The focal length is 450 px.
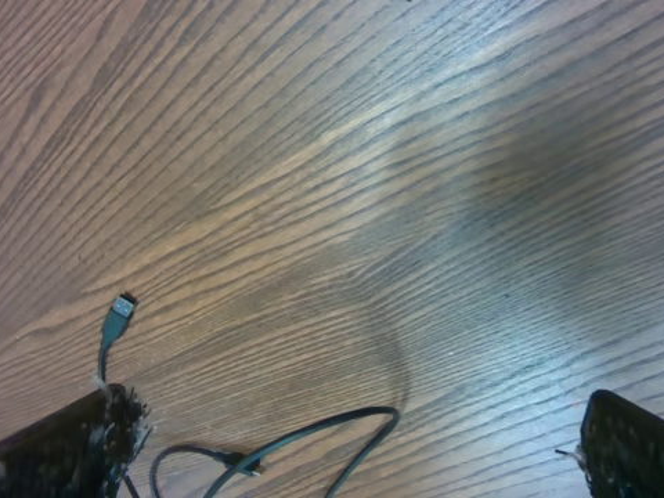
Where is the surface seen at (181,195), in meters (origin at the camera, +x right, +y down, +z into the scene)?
(-0.091, -0.033, 0.282)

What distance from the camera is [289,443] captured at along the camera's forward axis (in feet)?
1.051

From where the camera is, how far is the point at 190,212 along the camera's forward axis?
284 mm

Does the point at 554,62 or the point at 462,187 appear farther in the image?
the point at 462,187

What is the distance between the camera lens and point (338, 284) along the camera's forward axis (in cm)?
26.5

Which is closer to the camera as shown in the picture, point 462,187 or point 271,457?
point 462,187

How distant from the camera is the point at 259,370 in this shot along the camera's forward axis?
1.010 feet

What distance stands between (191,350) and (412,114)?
22.0cm

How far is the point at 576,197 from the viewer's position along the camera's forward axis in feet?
0.672

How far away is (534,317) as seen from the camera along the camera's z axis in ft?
0.757

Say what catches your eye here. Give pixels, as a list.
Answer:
- central cable (302,432)

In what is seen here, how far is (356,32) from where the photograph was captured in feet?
0.707

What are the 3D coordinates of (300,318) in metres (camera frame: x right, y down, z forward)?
(-0.019, 0.043, 0.282)

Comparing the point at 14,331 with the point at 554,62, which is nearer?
the point at 554,62

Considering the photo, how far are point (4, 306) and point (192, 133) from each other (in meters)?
0.238

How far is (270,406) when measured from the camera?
1.035 ft

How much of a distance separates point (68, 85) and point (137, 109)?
0.165ft

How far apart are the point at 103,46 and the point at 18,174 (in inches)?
4.71
